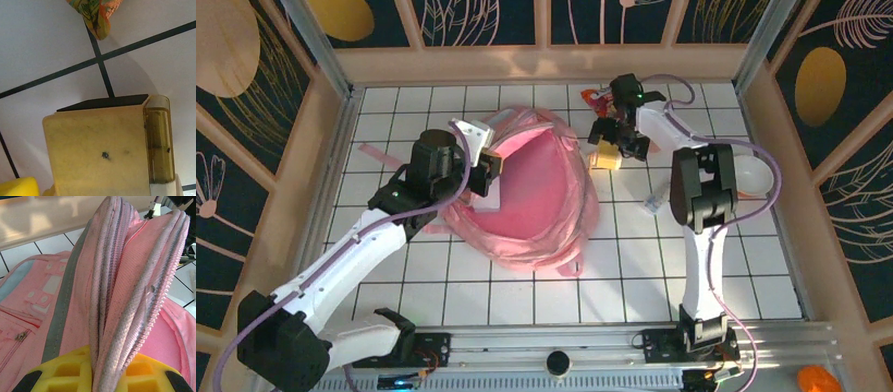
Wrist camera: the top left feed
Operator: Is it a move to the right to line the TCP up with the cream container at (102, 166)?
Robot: nope
